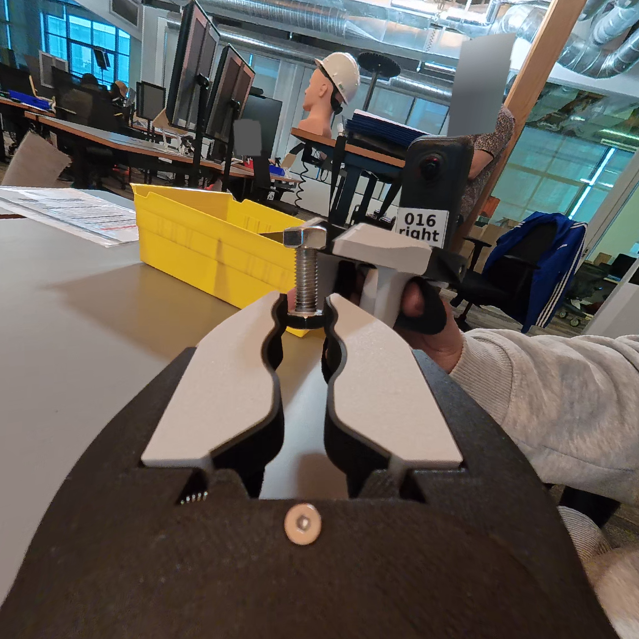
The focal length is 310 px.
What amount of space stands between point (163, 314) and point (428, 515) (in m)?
0.339

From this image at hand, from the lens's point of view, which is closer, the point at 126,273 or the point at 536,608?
the point at 536,608

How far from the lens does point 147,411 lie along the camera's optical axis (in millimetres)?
72

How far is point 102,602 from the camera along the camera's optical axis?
0.135 feet

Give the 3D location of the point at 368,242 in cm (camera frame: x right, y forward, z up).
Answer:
(2.0, 12.9, 3.2)

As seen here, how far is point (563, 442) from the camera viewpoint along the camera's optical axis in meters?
0.279

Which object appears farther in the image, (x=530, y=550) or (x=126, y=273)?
(x=126, y=273)

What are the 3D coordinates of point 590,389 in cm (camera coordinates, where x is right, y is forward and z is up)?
(23.9, 28.2, -6.2)

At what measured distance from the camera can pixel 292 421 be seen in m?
0.250

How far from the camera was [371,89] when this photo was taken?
2860mm

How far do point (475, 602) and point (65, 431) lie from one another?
0.228 meters

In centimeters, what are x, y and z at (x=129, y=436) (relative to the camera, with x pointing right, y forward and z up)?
(-4.3, 6.7, -2.6)

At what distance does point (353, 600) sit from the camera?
0.043 metres

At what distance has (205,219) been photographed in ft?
1.150

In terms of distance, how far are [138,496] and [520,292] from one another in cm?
250.0

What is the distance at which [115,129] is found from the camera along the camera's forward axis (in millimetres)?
3060

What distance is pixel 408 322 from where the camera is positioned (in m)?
0.188

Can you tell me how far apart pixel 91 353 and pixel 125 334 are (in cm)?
3.8

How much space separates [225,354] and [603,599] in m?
0.269

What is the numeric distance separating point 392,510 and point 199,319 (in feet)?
1.076
